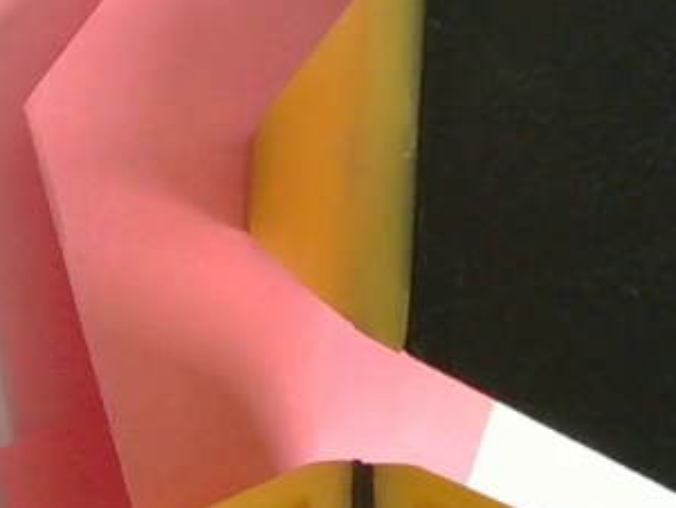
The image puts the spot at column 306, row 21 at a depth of 14 cm.
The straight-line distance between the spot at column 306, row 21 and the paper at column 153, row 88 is 3 cm.
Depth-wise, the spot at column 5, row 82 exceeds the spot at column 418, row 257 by 3 cm.
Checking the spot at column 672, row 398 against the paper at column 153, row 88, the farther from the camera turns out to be the paper at column 153, row 88.
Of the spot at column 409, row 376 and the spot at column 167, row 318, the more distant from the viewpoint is the spot at column 409, row 376.
